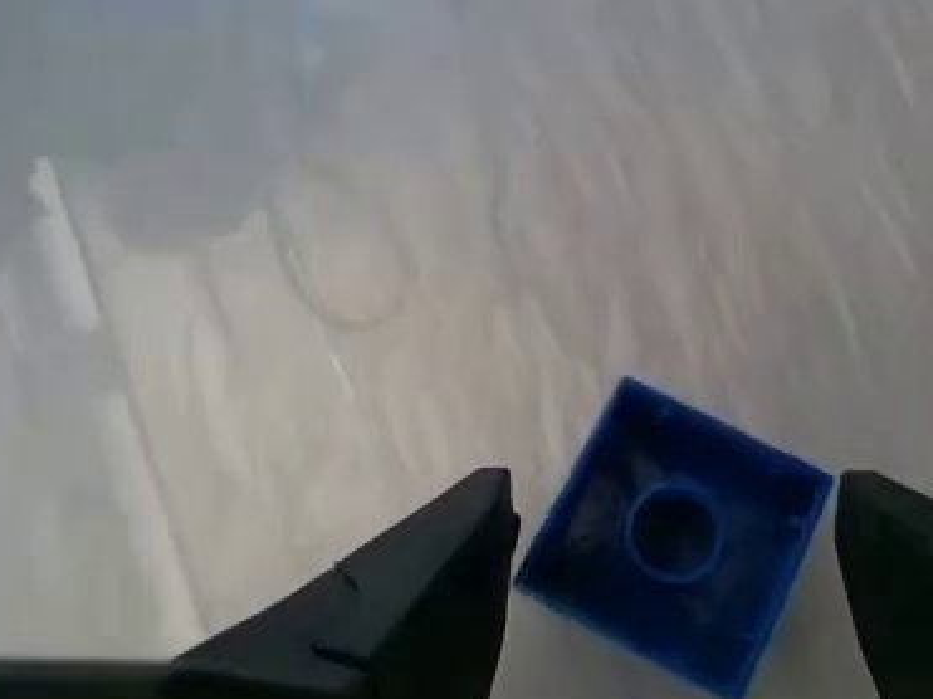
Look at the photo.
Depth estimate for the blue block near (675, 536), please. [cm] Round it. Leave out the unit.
11
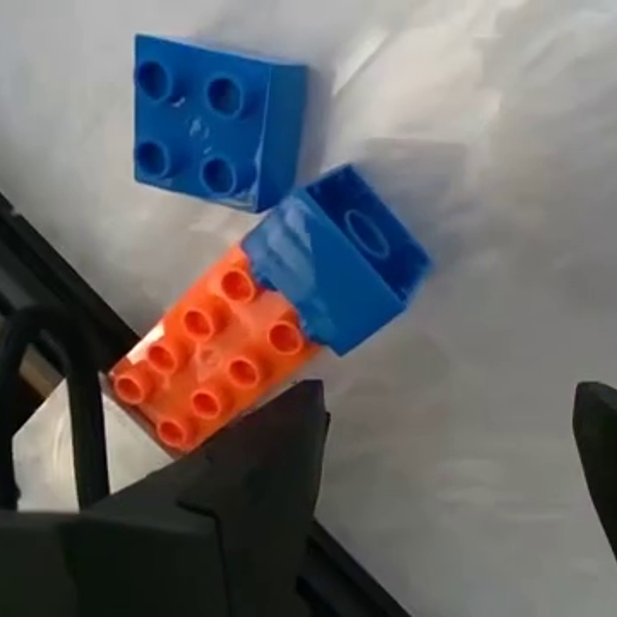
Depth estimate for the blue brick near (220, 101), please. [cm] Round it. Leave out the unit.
12
